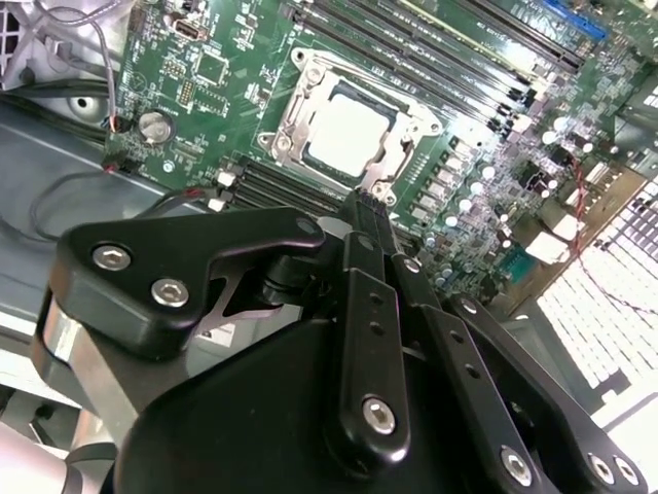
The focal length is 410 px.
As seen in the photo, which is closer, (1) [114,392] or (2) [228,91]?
(1) [114,392]

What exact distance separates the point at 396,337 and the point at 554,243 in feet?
0.741

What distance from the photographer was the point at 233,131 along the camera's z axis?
265mm

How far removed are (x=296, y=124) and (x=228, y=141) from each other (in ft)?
0.158

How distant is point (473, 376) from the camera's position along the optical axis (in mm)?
85

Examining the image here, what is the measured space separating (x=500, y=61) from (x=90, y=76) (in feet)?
0.852

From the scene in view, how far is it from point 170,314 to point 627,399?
211 millimetres

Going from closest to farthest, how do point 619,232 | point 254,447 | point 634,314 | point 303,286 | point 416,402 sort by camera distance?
point 254,447 < point 416,402 < point 303,286 < point 634,314 < point 619,232

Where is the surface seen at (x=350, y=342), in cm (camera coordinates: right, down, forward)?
(0.4, 1.8, 7.7)

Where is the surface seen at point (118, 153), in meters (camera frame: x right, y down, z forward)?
(-0.141, -0.061, 0.271)

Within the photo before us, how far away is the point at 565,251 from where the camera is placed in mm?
267

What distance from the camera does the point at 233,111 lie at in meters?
0.259

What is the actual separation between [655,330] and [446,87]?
169mm

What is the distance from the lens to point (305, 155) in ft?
0.870

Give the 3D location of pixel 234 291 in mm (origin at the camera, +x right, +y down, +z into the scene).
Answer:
(-25, 13, 109)

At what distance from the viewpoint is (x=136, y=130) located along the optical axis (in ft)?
0.876

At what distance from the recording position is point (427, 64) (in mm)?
237

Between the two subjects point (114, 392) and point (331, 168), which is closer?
point (114, 392)

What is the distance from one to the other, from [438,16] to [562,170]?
0.424 ft

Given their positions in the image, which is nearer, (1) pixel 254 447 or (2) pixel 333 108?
(1) pixel 254 447

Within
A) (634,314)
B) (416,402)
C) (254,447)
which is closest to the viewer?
(254,447)

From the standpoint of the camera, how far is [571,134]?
25.6cm

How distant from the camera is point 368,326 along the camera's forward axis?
0.083 metres
